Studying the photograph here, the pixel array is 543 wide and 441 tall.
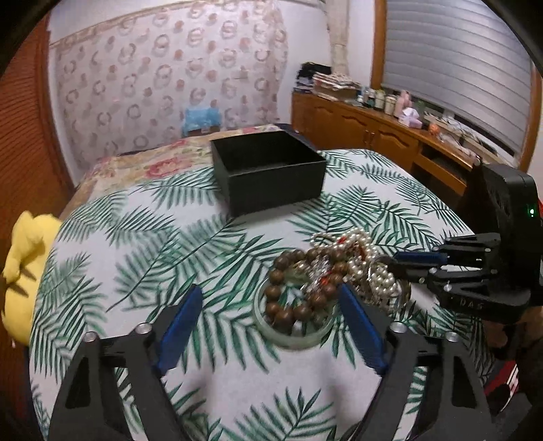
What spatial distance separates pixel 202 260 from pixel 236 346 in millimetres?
94

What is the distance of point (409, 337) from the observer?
0.197ft

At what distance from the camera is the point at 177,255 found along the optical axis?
0.204 meters

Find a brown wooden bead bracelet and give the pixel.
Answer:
[299, 288]

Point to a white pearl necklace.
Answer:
(370,265)

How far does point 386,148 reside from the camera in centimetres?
117.8

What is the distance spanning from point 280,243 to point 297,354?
117 mm

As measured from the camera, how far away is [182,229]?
0.760 ft

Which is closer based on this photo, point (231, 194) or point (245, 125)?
point (231, 194)

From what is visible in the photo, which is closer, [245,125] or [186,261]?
[186,261]

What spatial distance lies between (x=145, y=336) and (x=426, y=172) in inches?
63.12

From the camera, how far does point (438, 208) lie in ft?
0.947

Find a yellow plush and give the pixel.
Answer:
(24,258)

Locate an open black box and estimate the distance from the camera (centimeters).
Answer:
[272,170], 22.1 centimeters

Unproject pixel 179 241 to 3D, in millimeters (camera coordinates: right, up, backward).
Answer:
(-103, -12, -219)

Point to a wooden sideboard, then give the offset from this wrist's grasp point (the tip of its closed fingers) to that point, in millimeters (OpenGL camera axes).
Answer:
(373, 132), offset (722, 726, -1096)

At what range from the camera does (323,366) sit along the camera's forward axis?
132 millimetres

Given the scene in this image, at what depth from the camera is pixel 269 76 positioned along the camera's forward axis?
168.5 cm

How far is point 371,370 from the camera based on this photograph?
0.413 feet

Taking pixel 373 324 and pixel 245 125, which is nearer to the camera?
pixel 373 324

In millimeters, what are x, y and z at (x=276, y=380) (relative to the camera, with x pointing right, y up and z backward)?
(4, -110, -125)

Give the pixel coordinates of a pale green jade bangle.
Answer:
(292, 334)

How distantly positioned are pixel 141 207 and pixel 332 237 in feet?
0.861
